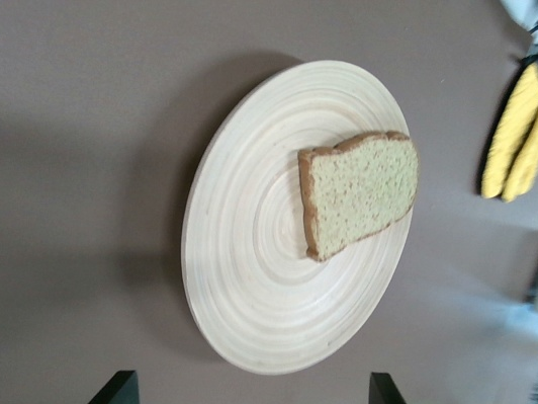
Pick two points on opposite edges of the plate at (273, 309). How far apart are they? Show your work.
True span ≈ 29.6 cm
Opposite edges: (246, 370), (348, 64)
Span in the image = sqrt((348 - 246)^2 + (370 - 64)^2) = 323 px
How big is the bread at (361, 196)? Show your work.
True span ≈ 11.0 cm
Opposite edges: (355, 137), (366, 236)
Span in the image = sqrt((366 - 355)^2 + (236 - 137)^2) = 100 px
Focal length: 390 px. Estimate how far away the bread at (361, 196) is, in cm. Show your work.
Distance = focal length * true span / span in the image = 390 * 11.0 / 100 = 42.9 cm
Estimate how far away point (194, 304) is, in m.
0.308
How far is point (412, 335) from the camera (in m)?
0.686
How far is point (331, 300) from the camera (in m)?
0.457
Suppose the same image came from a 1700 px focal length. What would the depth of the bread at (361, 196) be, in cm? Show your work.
Distance = focal length * true span / span in the image = 1700 * 11.0 / 100 = 187.0 cm
